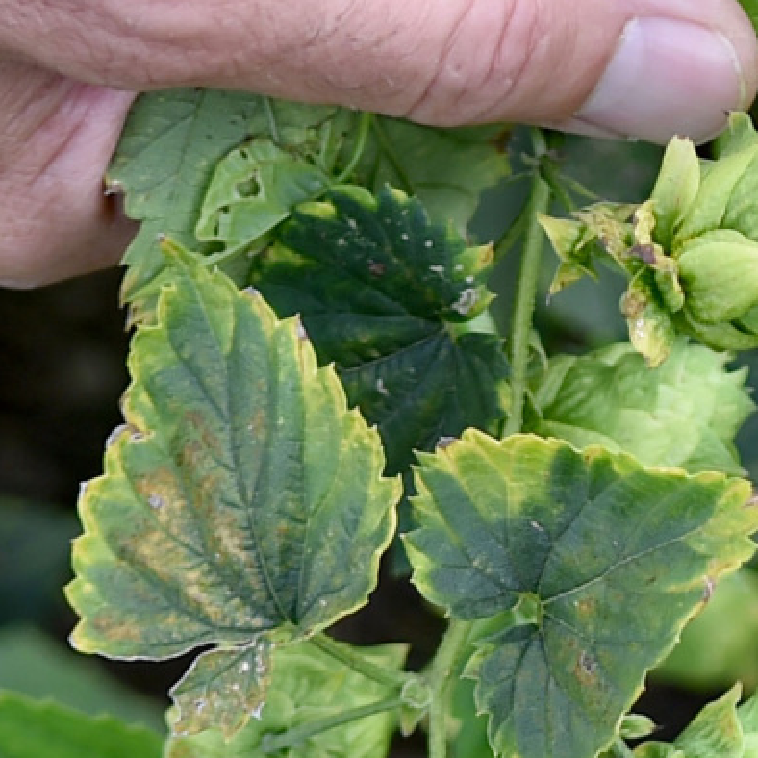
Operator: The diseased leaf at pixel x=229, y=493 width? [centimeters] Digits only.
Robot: 3.1
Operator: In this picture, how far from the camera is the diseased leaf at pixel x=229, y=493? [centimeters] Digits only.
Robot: 26.5
